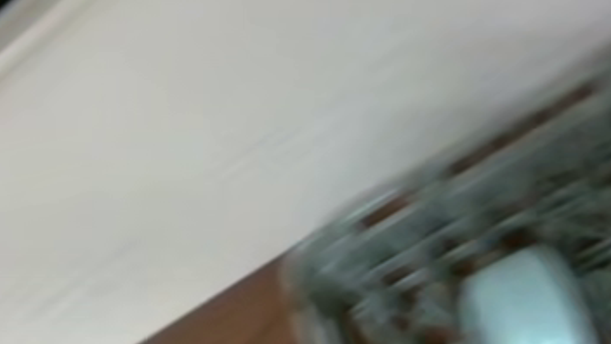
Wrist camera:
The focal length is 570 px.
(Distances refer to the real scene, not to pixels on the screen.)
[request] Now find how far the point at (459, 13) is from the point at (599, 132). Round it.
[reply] 6 inches
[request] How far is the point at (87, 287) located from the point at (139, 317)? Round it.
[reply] 3 inches
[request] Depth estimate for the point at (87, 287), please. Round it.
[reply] 25 inches
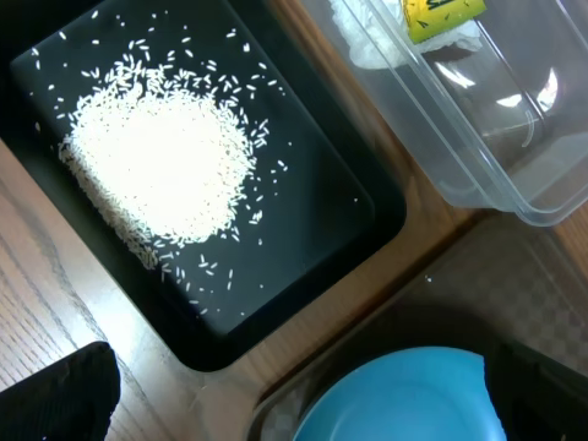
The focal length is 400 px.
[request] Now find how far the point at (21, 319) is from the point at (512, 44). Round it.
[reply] 17 inches
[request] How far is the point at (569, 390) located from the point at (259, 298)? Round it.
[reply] 10 inches
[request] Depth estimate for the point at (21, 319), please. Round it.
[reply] 11 inches
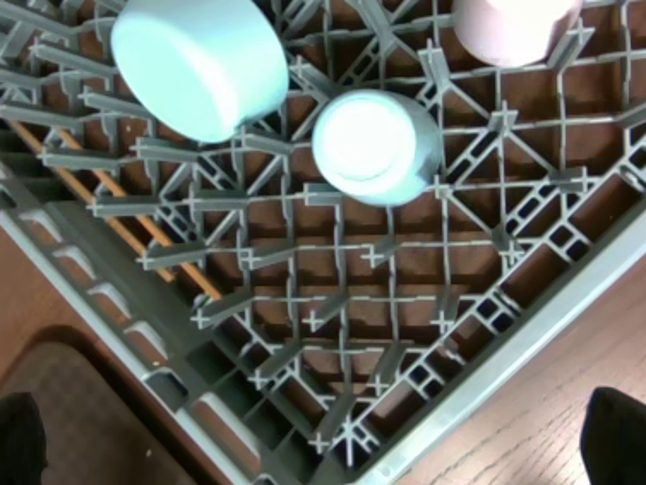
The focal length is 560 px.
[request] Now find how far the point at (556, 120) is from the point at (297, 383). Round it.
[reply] 10 inches
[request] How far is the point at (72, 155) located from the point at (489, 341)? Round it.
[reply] 14 inches
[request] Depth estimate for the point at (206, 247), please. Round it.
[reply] 17 inches
